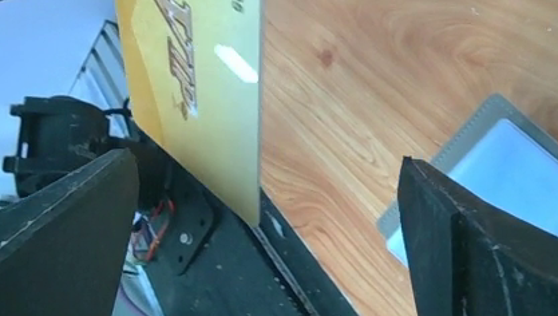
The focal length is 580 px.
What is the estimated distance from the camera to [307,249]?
0.425m

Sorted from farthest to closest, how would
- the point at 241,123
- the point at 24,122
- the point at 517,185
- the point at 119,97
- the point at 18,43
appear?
the point at 18,43, the point at 119,97, the point at 24,122, the point at 517,185, the point at 241,123

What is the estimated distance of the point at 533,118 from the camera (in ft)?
1.032

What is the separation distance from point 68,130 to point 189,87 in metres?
0.375

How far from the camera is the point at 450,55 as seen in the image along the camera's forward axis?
36.1 cm

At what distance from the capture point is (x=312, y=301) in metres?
0.414

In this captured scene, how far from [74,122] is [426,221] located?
0.411 meters

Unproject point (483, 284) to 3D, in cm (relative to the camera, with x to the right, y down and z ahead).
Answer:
(3.0, 1.8, 8.6)

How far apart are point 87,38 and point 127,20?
0.687 m

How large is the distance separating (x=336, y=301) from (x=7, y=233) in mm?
325

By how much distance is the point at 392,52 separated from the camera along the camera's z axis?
15.61 inches

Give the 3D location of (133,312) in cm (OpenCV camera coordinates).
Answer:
(-13.8, 14.5, 56.4)

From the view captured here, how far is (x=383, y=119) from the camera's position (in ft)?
1.287

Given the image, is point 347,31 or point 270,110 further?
point 270,110

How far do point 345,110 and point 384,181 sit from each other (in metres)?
0.066

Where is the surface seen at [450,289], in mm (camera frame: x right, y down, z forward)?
(31, 23, 104)

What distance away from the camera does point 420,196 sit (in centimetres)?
12.6

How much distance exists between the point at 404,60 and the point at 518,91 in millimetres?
86

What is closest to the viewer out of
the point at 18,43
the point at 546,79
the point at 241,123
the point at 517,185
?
the point at 241,123

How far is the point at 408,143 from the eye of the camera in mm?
372

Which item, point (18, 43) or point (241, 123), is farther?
point (18, 43)

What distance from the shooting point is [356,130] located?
0.408 m

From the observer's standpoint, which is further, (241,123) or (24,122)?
(24,122)
